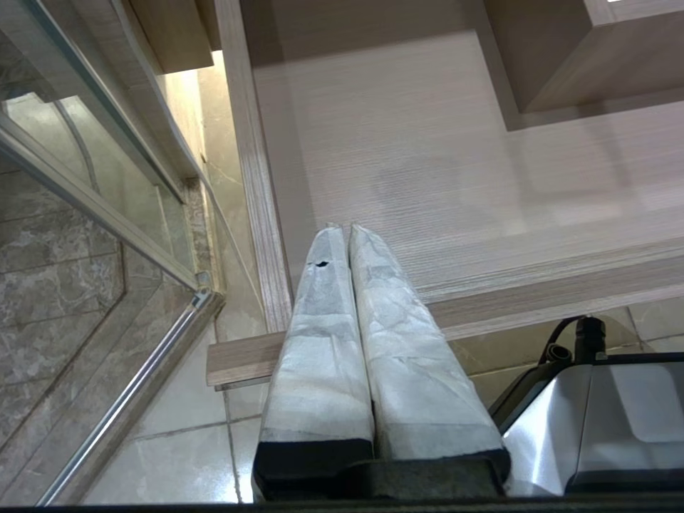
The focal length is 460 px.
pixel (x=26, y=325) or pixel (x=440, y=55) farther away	Pixel (x=26, y=325)
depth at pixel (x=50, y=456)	52.2 cm
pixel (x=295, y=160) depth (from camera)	42.1 cm
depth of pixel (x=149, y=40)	44.9 cm
